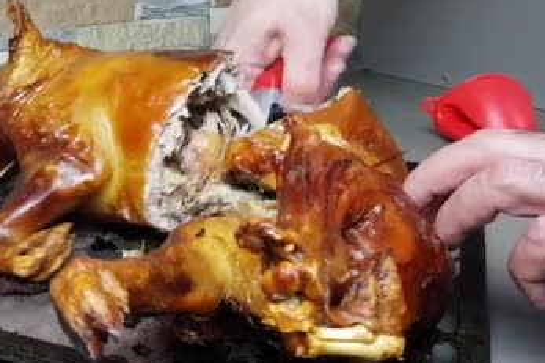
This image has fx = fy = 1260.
Prompt: What's the distance from my viewpoint to the carved pork piece at (292,255)?
a: 143.6 cm
b: 431.3 cm
c: 82.8 cm
d: 248.8 cm
Response: c

